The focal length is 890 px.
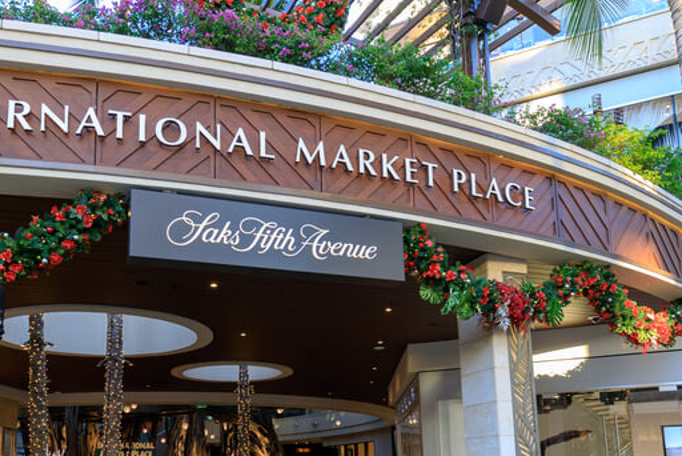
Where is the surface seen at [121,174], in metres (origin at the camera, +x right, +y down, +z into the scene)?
(-2.01, -0.49, 8.01)

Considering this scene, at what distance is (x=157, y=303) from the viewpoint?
13193 mm

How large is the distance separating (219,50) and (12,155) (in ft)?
8.83

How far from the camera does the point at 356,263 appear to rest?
908cm

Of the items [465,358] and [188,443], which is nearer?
[465,358]

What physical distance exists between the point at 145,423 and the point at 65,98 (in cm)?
2202

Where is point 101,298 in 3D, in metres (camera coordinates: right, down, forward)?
(-3.53, 1.03, 12.95)

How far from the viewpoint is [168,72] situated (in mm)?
8234

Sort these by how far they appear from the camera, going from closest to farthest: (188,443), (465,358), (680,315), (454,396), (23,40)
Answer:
(23,40) → (465,358) → (680,315) → (454,396) → (188,443)

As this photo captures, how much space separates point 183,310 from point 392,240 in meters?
5.43

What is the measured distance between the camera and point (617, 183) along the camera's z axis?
1205 cm

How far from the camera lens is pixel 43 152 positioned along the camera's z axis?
7.74 meters

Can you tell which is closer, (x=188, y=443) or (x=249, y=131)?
(x=249, y=131)

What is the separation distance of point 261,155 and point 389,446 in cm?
3335

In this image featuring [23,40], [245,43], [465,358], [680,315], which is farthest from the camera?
[680,315]

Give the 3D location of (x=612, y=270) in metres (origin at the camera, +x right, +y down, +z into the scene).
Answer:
(3.50, 0.53, 11.94)

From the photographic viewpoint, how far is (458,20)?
13.6 metres

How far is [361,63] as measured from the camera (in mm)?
10334

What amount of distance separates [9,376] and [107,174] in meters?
14.1

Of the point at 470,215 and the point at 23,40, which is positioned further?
the point at 470,215

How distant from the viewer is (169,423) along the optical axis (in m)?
28.1

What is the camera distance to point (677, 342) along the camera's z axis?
55.5ft

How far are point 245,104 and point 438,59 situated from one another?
3223 mm
